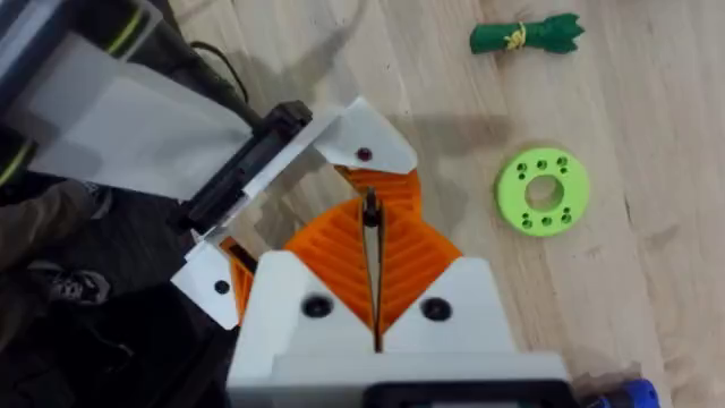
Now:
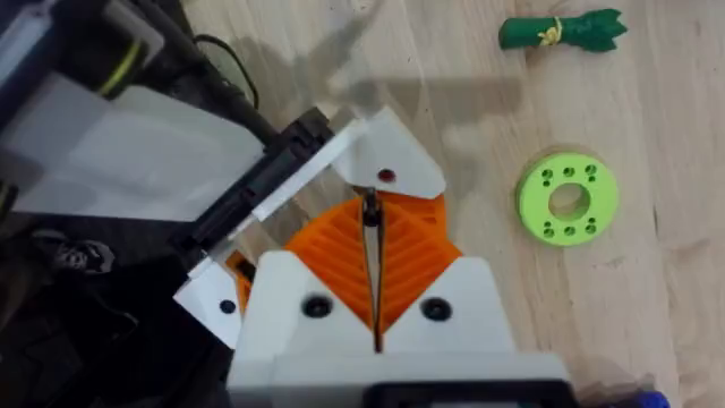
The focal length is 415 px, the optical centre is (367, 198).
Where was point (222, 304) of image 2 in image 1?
[217, 285]
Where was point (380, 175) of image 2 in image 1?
[358, 153]
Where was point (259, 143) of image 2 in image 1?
[247, 125]
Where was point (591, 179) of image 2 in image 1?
[563, 171]
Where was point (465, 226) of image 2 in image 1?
[448, 221]
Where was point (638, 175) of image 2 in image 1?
[607, 166]
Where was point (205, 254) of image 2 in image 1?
[200, 239]
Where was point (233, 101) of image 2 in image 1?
[223, 93]
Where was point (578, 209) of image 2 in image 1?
[553, 200]
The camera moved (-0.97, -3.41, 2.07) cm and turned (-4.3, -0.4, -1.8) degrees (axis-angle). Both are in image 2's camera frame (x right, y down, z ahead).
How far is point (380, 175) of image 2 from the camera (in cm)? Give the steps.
Match in image 1: (358, 153)
Lens distortion: small
Corrected for the turn = (358, 153) rotated by (4.3, 0.4, 1.8) degrees = (363, 121)
Disparity in y = 121 - 175 = -54 px
Pixels from centre = 121 - 198 = -77 px
Depth = (focal length × move down - pixels from centre × move ahead) / disparity = (415 × (-3.41) - (-77) × 2.07) / (-54) = (-1415.15 - (-159.39)) / (-54) = -1255.76 / (-54) = 23.3 cm
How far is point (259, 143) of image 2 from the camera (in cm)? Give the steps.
Match in image 1: (247, 125)
Lens distortion: small
Corrected for the turn = (247, 125) rotated by (4.3, 0.4, 1.8) degrees = (251, 89)
Disparity in y = 89 - 143 = -54 px
Pixels from centre = 89 - 198 = -109 px
Depth = (focal length × move down - pixels from centre × move ahead) / disparity = (415 × (-3.41) - (-109) × 2.07) / (-54) = (-1415.15 - (-225.63)) / (-54) = -1189.52 / (-54) = 22.0 cm
